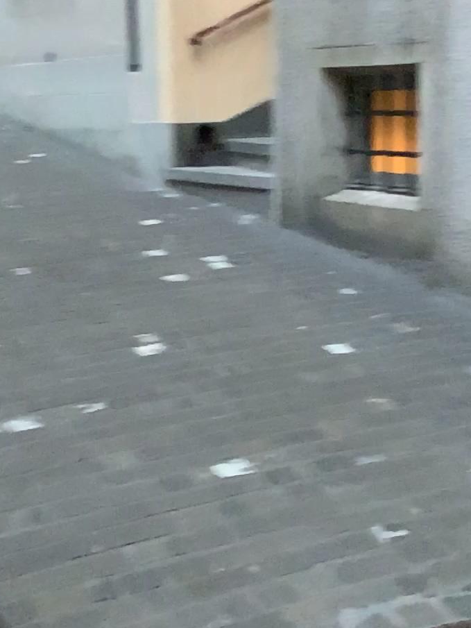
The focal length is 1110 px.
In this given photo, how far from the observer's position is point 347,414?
3675 millimetres

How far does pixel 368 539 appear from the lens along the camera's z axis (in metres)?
2.89

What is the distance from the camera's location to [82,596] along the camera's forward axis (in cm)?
263

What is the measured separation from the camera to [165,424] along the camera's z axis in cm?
360

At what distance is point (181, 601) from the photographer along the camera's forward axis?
103 inches

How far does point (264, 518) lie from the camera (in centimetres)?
299

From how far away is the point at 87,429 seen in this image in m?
3.55

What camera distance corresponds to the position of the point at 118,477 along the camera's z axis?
10.6ft

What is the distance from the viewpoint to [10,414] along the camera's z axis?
3.67 m
